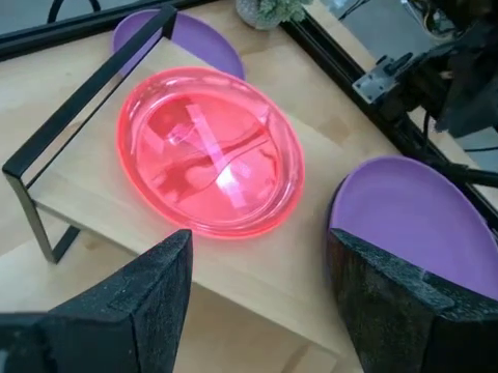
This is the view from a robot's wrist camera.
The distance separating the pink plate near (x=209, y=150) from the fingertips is 18cm.
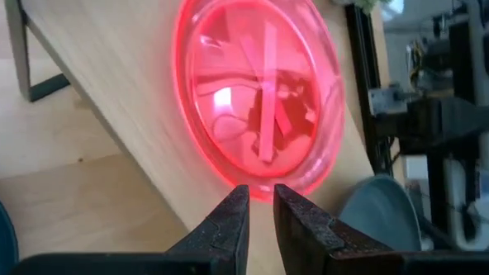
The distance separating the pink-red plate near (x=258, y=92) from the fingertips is 10cm.
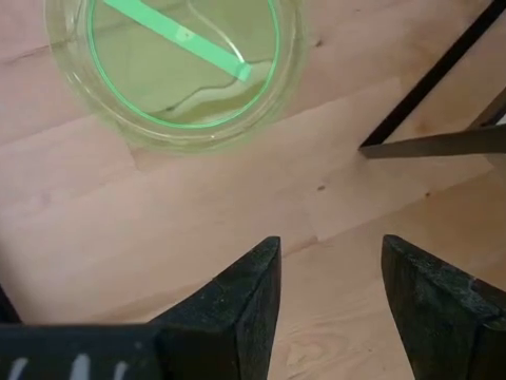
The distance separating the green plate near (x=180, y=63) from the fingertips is 18cm.
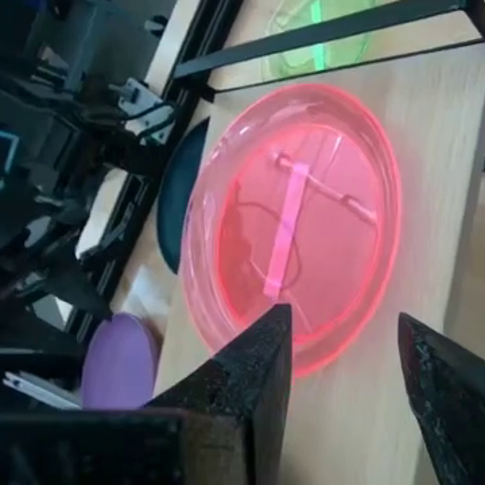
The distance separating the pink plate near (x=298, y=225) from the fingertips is 13cm.
